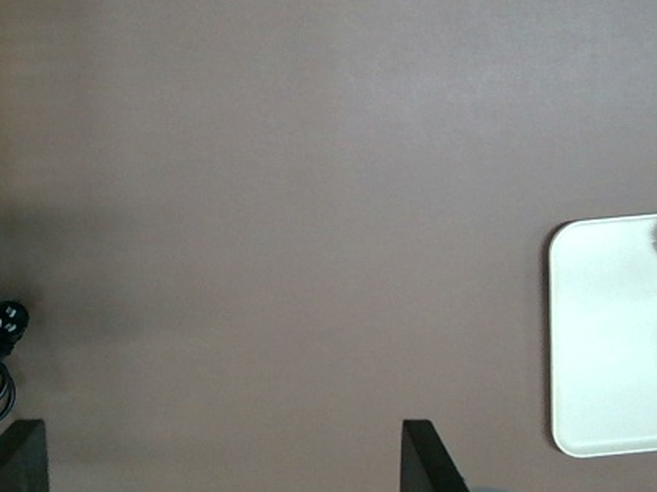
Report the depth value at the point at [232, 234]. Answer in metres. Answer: 0.594 metres from the camera.
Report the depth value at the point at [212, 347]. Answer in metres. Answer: 0.615 metres from the camera.
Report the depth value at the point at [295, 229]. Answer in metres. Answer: 0.600 metres from the camera.
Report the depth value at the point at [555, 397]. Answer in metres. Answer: 0.662 metres from the camera.
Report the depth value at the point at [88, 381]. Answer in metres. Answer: 0.608 metres from the camera.
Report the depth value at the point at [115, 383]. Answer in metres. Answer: 0.612 metres from the camera.
